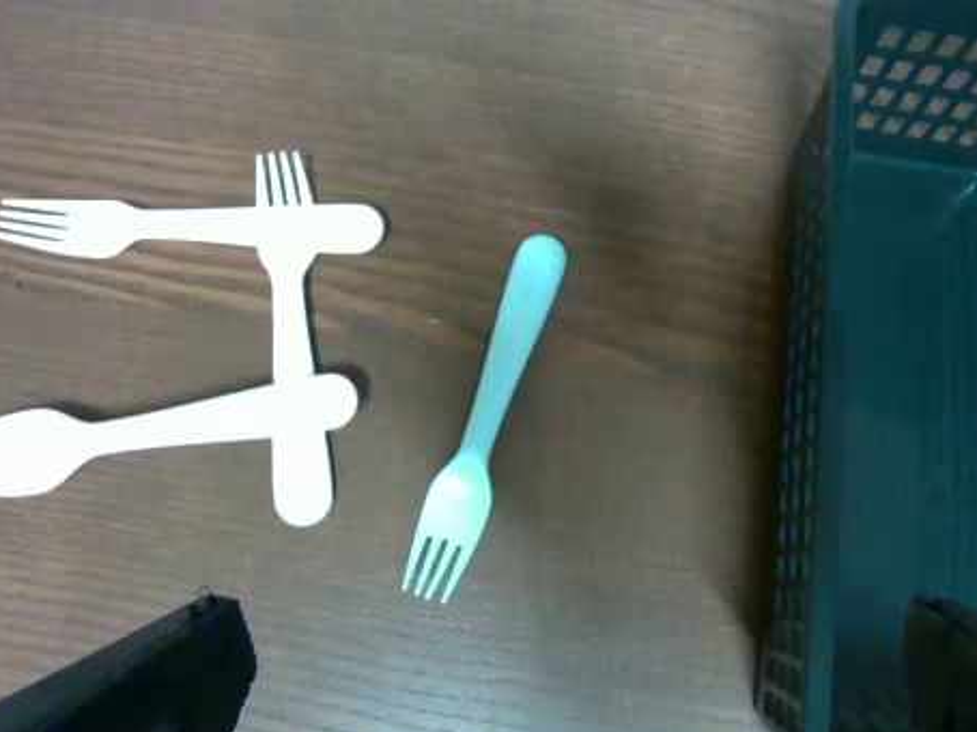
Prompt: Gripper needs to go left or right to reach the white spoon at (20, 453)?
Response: left

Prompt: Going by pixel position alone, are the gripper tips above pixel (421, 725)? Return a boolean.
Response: True.

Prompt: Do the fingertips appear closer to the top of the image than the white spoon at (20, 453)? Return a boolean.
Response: False.

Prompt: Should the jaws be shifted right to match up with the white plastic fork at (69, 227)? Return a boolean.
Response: False

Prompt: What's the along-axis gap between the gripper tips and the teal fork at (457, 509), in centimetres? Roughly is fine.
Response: The teal fork at (457, 509) is 16 centimetres ahead.

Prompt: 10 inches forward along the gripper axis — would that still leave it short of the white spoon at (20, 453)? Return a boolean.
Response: False

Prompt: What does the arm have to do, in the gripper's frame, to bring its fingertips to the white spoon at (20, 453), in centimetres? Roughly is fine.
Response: The gripper should go 21 centimetres left, 7 centimetres down and 16 centimetres forward.

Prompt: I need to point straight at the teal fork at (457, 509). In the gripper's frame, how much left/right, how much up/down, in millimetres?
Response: The alignment correction needed for the teal fork at (457, 509) in the gripper's own frame is 44 millimetres left and 94 millimetres down.

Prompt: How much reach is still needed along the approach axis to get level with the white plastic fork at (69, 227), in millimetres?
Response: 229 millimetres from the fingertips.

